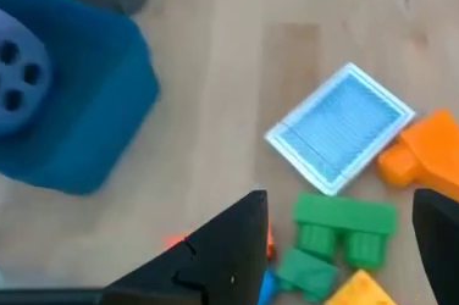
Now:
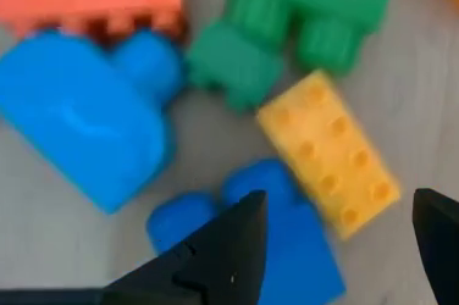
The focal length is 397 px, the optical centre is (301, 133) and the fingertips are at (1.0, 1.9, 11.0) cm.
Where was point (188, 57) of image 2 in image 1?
[277, 273]
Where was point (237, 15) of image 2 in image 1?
[304, 242]
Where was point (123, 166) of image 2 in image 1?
out of view
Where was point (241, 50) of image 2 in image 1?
[309, 263]
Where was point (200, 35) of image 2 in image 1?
[283, 258]
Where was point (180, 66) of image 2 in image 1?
[273, 278]
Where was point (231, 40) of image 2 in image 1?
[302, 258]
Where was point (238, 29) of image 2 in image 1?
[305, 251]
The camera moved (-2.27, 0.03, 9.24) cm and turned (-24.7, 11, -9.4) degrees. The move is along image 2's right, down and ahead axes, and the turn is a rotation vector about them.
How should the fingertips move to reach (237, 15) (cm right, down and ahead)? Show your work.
In image 1: (304, 242)
Lens distortion: small
With the camera's turn undone = (304, 242) rotated by (24.7, -11, 9.4) degrees = (223, 61)
Shift in y = 61 - 15 = 46 px
Pixels from centre = 61 - 133 = -72 px
Depth = (focal length × move down - pixels from centre × move ahead) / shift = (397 × 0.03 - (-72) × 9.24) / 46 = (11.91 - (-665.28)) / 46 = 677.19 / 46 = 14.7 cm
Right of the camera = (x - centre x) × depth / focal length = (237 - 301) × 14.7 / 397 = -2.4 cm
Down from the camera = (y - centre y) × depth / focal length = (15 - 133) × 14.7 / 397 = -4.4 cm
Offset = (right, down, depth) - fingertips = (-2.4, -4.4, 14.7) - (1.0, 1.9, 11.0) = (-3.4, -6.3, 3.7) cm
Is that point where the fingertips would close? no
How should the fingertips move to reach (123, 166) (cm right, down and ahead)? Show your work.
In image 1: out of view, so can't triangulate
Estimated depth ≈ 13.3 cm
Right of the camera = (x - centre x) × depth / focal length = (123 - 301) × 13.3 / 397 = -6.0 cm
Down from the camera = (y - centre y) × depth / focal length = (166 - 133) × 13.3 / 397 = 1.1 cm
Offset = (right, down, depth) - fingertips = (-6.0, 1.1, 13.3) - (1.0, 1.9, 11.0) = (-7.0, -0.8, 2.3) cm
Is that point where the fingertips would close? no
